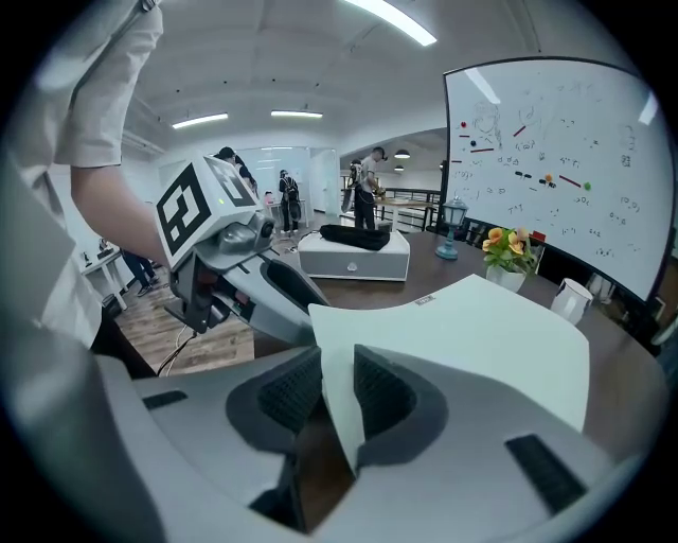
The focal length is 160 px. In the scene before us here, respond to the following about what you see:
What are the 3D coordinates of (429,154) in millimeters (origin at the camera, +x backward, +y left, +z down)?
(-3004, -2174, -2722)

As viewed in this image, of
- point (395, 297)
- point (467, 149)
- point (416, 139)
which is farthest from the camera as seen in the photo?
point (416, 139)

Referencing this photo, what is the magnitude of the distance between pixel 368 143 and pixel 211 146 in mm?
4075

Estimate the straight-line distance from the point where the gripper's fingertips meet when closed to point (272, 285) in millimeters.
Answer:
65

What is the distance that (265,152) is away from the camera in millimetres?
3634

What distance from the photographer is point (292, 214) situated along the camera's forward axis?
127.49 inches

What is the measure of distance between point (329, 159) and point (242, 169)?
13.538ft

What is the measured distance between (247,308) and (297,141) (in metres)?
5.483

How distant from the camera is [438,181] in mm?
3112

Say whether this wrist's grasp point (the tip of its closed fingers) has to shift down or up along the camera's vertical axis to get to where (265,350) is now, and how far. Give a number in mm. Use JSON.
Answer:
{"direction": "down", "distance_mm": 61}

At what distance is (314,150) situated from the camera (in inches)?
181.22

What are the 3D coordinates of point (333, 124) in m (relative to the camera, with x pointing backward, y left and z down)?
(-3.972, 0.145, -4.492)

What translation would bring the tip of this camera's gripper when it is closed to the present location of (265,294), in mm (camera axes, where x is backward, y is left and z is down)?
(-7, 48, -34)

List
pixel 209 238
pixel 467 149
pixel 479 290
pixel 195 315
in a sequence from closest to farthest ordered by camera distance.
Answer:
pixel 209 238, pixel 195 315, pixel 479 290, pixel 467 149

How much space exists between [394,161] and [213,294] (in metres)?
5.240

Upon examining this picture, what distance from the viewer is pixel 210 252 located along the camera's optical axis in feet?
0.312

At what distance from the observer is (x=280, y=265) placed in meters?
0.168

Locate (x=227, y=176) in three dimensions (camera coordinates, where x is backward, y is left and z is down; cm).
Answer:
(-11.4, 9.9, -8.3)

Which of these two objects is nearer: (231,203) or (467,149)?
(231,203)

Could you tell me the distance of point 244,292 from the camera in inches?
4.14

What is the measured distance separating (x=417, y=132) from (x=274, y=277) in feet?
12.209

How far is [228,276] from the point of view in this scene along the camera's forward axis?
0.100 meters

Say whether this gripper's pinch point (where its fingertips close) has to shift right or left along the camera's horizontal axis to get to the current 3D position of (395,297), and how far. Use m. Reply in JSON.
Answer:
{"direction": "right", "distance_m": 0.119}

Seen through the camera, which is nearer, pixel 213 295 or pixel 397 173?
pixel 213 295

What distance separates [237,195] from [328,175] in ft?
18.980

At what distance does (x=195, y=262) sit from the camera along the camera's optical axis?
89mm

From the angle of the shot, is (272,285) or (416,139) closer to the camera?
(272,285)
